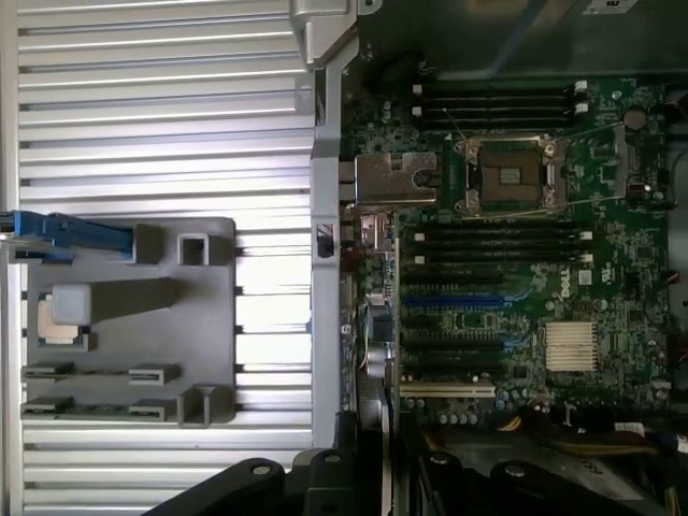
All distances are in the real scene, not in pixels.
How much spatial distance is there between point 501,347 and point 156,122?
408mm

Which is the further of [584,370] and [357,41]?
[584,370]

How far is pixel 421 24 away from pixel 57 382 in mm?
466

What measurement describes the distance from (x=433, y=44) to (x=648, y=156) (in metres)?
0.228

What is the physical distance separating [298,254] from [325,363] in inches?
7.44

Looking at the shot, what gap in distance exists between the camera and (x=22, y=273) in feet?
1.437

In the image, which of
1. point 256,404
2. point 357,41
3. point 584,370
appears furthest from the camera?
point 256,404

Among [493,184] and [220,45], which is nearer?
[493,184]

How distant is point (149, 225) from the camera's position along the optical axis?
428 mm

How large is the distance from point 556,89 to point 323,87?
9.79 inches

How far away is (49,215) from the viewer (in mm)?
294

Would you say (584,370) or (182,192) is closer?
(584,370)

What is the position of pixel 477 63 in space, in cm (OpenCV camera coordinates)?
(11.9, -17.6, 37.2)

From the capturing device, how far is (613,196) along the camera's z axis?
387mm

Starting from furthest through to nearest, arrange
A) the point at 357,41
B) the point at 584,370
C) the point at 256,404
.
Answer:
1. the point at 256,404
2. the point at 584,370
3. the point at 357,41

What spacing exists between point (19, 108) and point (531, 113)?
52.4 centimetres

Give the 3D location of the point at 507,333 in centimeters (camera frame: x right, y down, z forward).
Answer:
(15.3, 6.6, 39.1)

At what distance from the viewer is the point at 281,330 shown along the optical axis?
1.385 ft

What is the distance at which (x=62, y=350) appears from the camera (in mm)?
414

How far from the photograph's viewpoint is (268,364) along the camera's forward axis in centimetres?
42.3

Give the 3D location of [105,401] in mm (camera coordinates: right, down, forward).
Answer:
(-238, 139, 421)

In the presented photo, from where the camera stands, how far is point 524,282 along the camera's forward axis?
15.43 inches

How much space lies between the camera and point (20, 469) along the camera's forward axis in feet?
1.440
